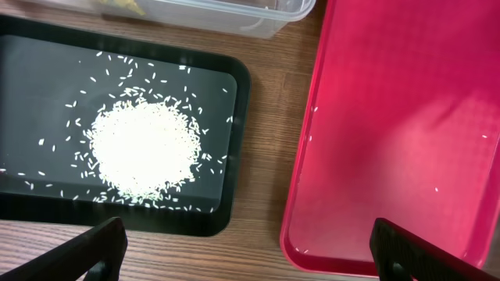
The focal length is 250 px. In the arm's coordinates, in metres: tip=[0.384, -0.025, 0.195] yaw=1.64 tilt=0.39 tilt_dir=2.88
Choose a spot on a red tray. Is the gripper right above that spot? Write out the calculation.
Red tray: at (398, 163)
Going straight down, the gripper lands at: (226, 154)
Error right in the image ~ 0.224 m
Error up in the image ~ -0.014 m
Image right, in the arm's axes = (cos(yaw), sin(yaw)) = (cos(1.64), sin(1.64)) = (-0.069, 0.998)
Image up, in the arm's axes = (-sin(yaw), cos(yaw)) = (-0.998, -0.069)
Move = error right * image right + error up * image up = 0.224 * (-0.069, 0.998) + (-0.014) * (-0.998, -0.069) = (-0.001, 0.225) m
Goal = tip + move = (0.384, -0.025) + (-0.001, 0.225) = (0.383, 0.200) m
Length of the move = sqrt((-0.001)**2 + 0.225**2) = 0.225 m
Lined up (within 0.02 m)? 0.225 >= 0.02, so no
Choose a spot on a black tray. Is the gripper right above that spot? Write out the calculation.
Black tray: at (26, 205)
Going straight down, the gripper lands at: (226, 154)
Error right in the image ~ -0.213 m
Error up in the image ~ -0.052 m
Image right, in the arm's axes = (cos(yaw), sin(yaw)) = (cos(1.64), sin(1.64)) = (-0.069, 0.998)
Image up, in the arm's axes = (-sin(yaw), cos(yaw)) = (-0.998, -0.069)
Move = error right * image right + error up * image up = -0.213 * (-0.069, 0.998) + (-0.052) * (-0.998, -0.069) = (0.067, -0.209) m
Goal = tip + move = (0.384, -0.025) + (0.067, -0.209) = (0.451, -0.234) m
Length of the move = sqrt(0.067**2 + (-0.209)**2) = 0.219 m
Lined up (within 0.02 m)? 0.219 >= 0.02, so no
